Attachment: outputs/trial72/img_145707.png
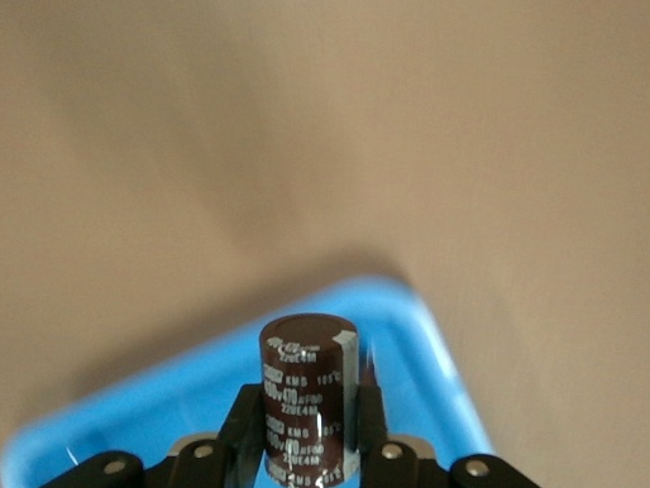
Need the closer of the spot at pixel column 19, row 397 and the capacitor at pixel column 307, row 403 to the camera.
The capacitor at pixel column 307, row 403

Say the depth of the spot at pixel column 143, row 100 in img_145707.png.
About 0.265 m

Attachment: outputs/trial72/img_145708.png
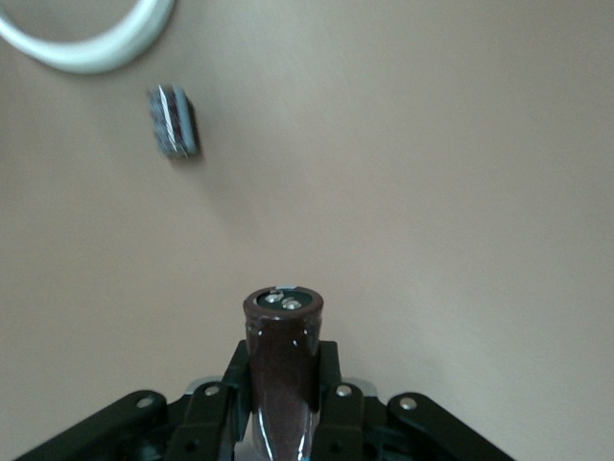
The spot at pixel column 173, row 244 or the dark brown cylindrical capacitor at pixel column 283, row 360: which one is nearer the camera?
The dark brown cylindrical capacitor at pixel column 283, row 360

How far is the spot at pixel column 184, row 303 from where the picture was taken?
About 0.329 m

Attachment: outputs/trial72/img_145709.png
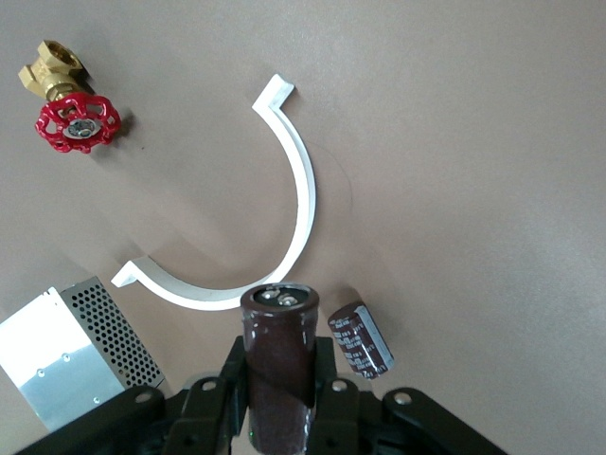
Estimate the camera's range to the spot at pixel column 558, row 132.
About 0.219 m

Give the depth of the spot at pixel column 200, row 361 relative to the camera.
About 0.310 m

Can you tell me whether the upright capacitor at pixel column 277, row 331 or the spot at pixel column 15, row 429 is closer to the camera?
The upright capacitor at pixel column 277, row 331

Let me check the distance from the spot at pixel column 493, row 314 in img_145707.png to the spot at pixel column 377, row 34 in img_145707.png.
About 0.166 m

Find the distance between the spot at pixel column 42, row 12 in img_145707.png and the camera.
About 0.259 m

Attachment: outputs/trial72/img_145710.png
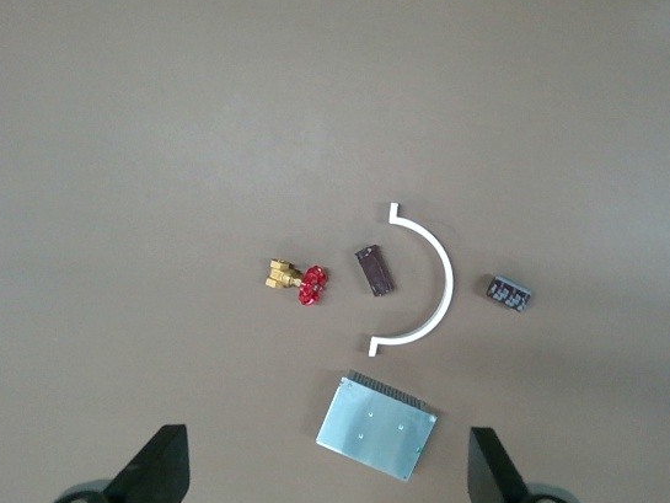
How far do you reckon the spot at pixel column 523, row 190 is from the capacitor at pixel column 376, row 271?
About 0.209 m

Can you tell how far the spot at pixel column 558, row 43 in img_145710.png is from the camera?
About 0.571 m

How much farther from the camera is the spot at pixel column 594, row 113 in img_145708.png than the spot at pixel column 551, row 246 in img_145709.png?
0.065 m

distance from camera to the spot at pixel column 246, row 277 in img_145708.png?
About 0.324 m

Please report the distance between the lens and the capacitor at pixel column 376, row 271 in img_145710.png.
About 0.603 m

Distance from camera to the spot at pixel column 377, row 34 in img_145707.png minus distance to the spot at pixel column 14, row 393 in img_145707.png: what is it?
About -0.052 m

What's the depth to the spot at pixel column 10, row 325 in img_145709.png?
About 0.294 m

